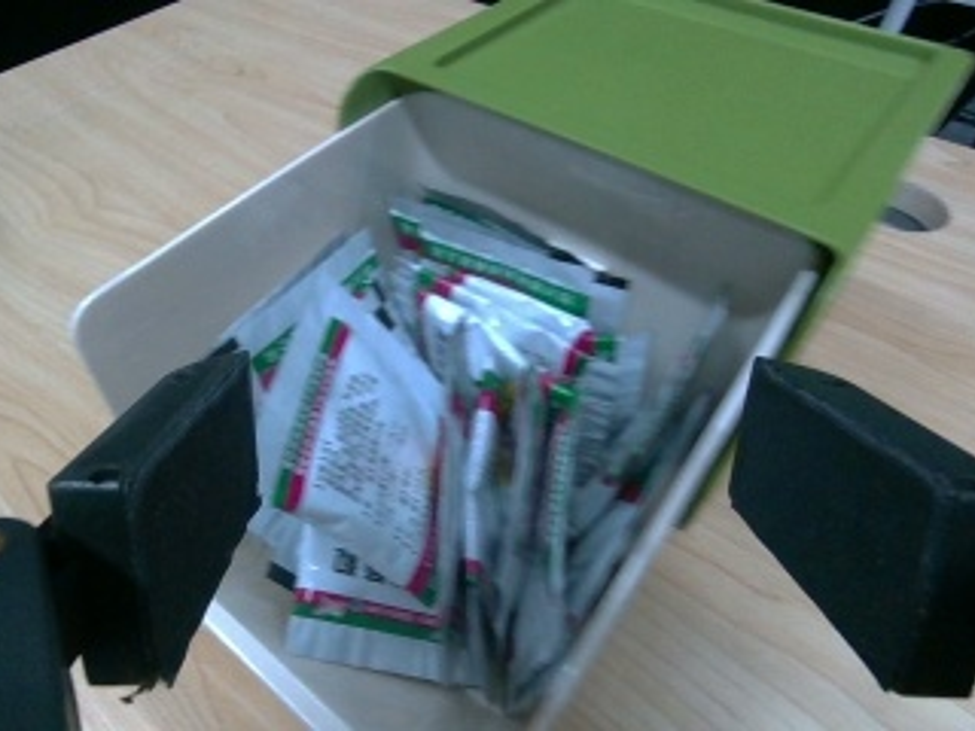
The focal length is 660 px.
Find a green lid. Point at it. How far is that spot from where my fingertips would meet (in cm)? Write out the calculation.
Where the fingertips would meet: pixel (480, 403), depth: about 11.2 cm
Green lid: pixel (769, 102), depth: about 19.0 cm
Ahead = object depth - fingertip depth = 19.0 - 11.2 = 7.8 cm
Right of the fingertips: about 9.0 cm
Down from the fingertips: about -8.3 cm
Total distance = sqrt(ahead^2 + right^2 + down^2) = sqrt(7.8^2 + 9.0^2 + (-8.3)^2) = 14.5 cm
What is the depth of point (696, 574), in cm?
22.7
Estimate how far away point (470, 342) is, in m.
0.20
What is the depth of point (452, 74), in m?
0.19
